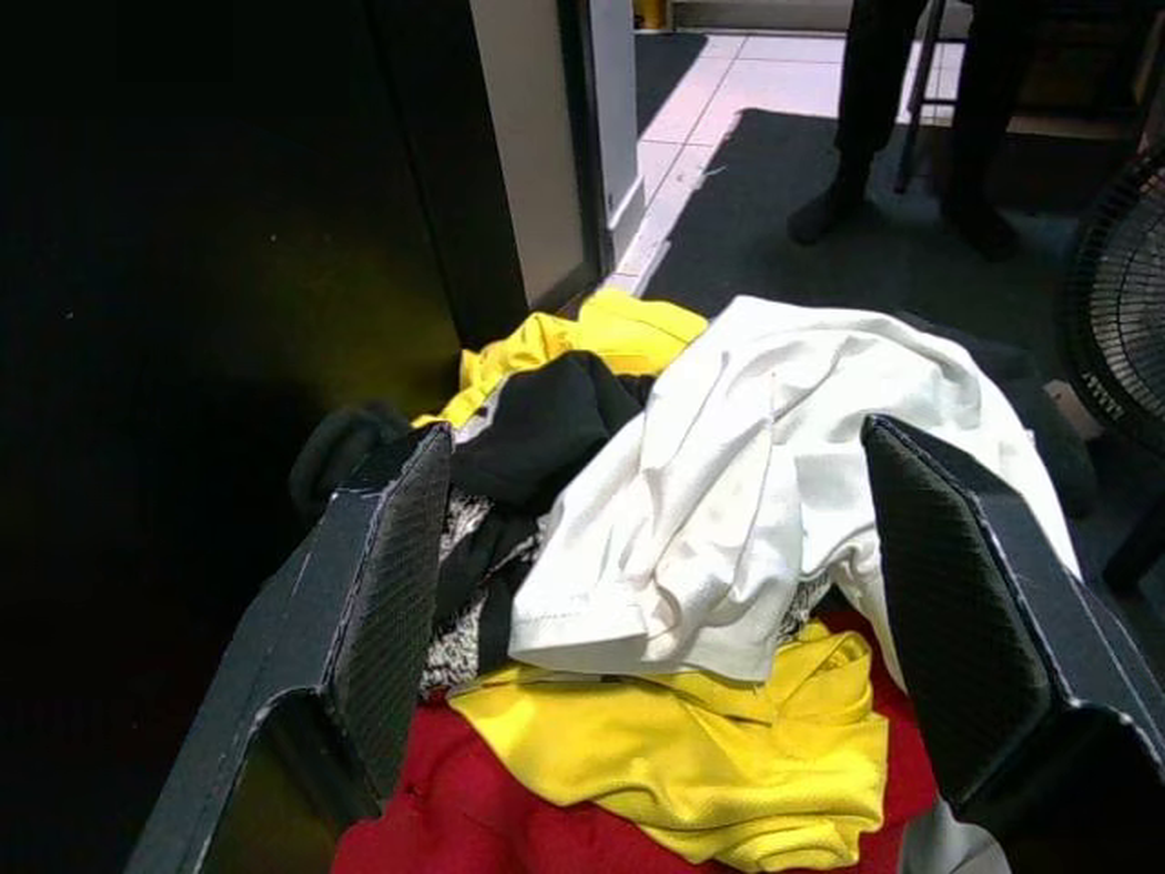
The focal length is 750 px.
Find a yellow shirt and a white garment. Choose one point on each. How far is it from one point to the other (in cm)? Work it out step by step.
Yellow shirt: pixel (758, 778), depth: about 29.0 cm
White garment: pixel (730, 492), depth: about 27.6 cm
Difference across the image: about 11.3 cm
Depth difference = 29.0 - 27.6 = 1.4 cm
Distance = sqrt(difference across the image^2 + depth difference^2) = sqrt(11.3^2 + 1.4^2) = 11.4 cm
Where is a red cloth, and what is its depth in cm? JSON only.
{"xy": [459, 818], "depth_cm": 30.2}
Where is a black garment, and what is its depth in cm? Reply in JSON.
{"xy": [992, 64], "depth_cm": 120.2}
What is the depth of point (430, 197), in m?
0.431
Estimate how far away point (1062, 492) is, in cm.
32.2
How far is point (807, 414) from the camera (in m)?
0.294
